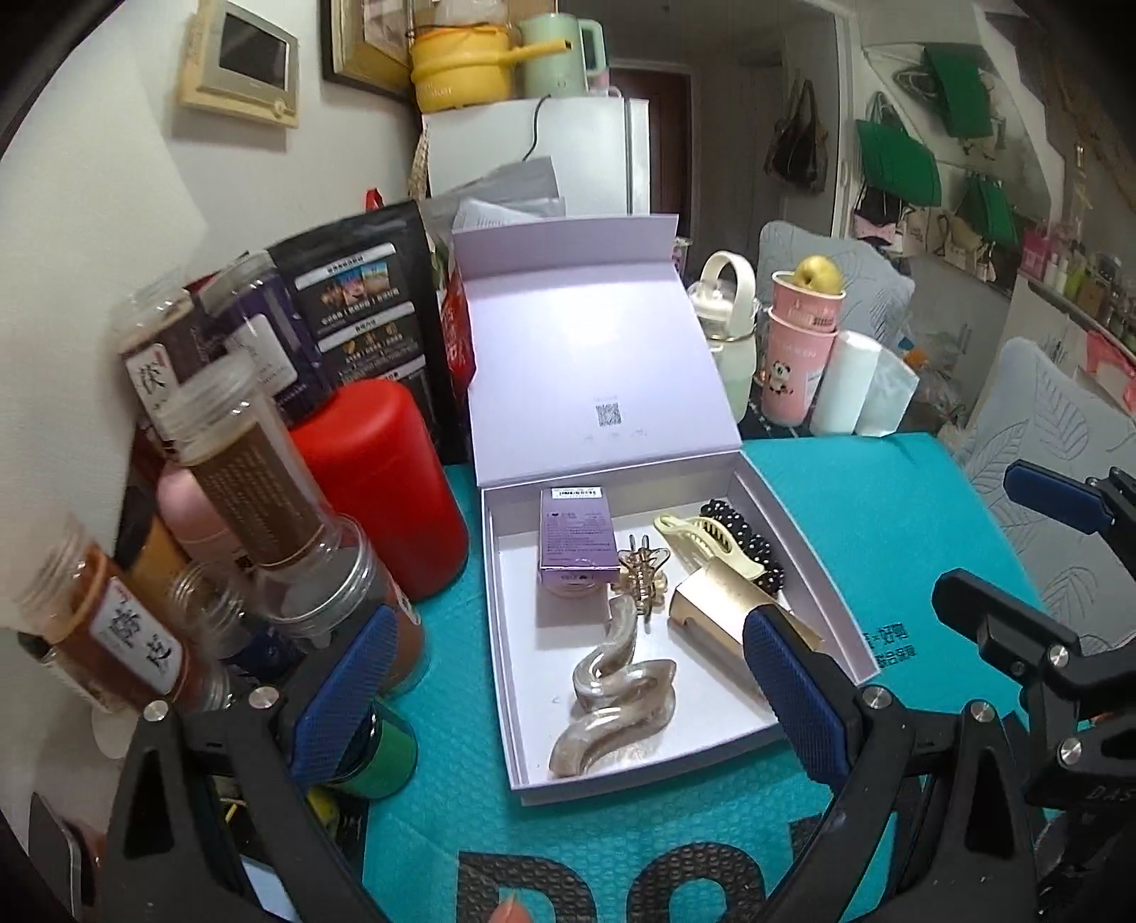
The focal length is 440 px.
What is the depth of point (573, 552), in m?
0.279
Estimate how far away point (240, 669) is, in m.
0.193
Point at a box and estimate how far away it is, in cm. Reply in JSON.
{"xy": [597, 383], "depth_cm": 36.1}
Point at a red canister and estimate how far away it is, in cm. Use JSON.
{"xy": [368, 450], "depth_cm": 24.0}
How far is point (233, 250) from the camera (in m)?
0.306
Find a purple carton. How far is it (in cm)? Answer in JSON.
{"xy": [577, 537], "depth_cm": 29.1}
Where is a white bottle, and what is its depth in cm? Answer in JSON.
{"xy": [723, 306], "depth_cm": 38.6}
